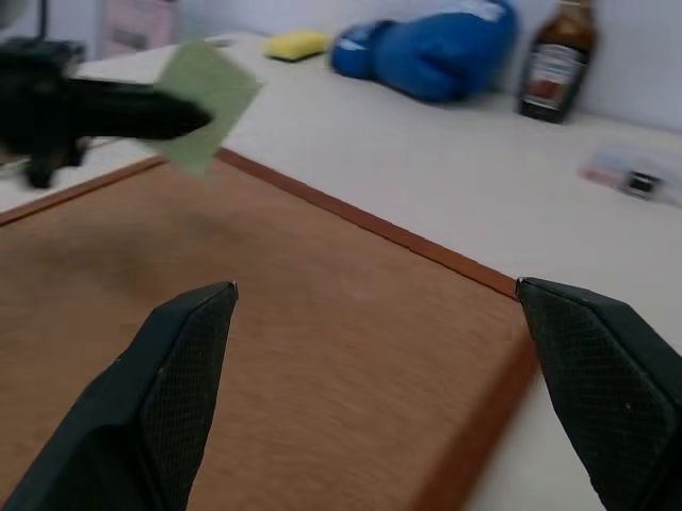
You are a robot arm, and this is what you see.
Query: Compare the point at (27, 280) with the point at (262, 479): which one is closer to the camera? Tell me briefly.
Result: That would be the point at (262, 479).
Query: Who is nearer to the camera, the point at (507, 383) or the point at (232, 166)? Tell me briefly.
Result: The point at (507, 383), it seems.
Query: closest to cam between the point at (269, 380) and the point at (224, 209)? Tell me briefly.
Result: Should be the point at (269, 380).
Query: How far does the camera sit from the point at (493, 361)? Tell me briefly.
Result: I'd estimate 233mm.
